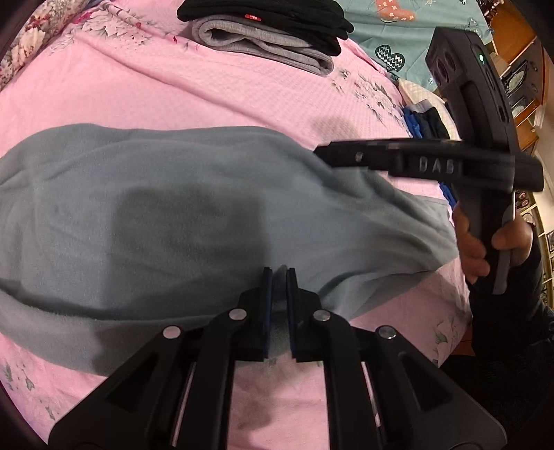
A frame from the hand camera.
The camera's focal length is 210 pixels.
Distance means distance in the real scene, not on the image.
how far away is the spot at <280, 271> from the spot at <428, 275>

About 20.2 cm.

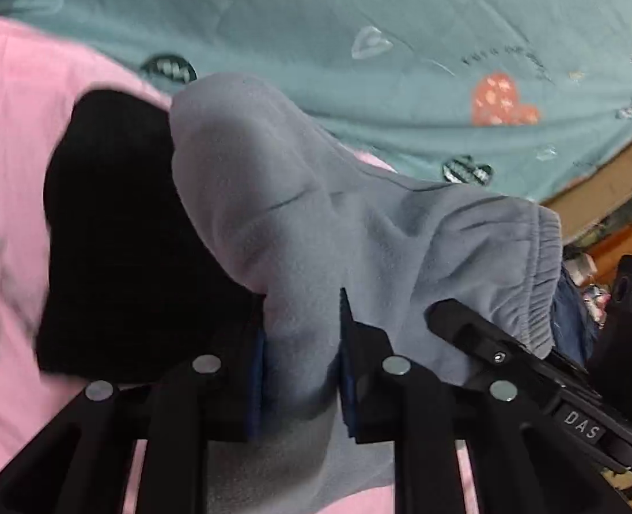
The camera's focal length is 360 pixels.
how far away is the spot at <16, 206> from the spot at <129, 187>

About 12.6 cm.

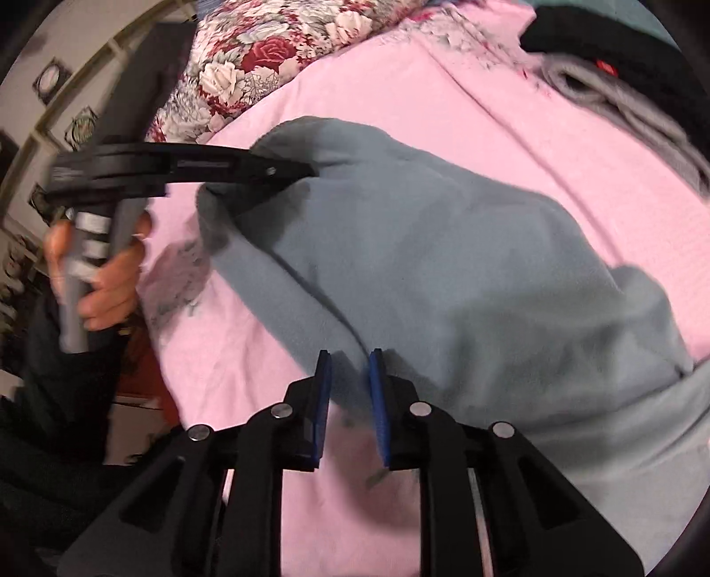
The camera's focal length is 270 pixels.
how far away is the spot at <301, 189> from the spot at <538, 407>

About 18.6 cm.

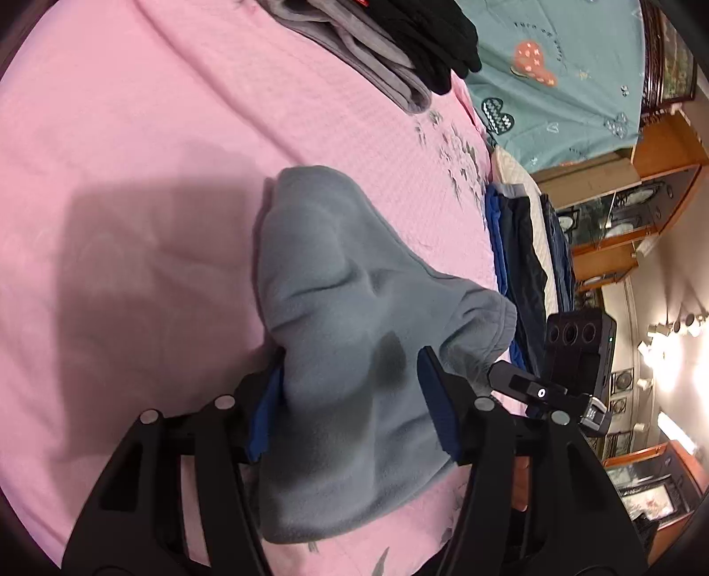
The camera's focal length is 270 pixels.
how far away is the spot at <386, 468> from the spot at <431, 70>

About 35.5 cm.

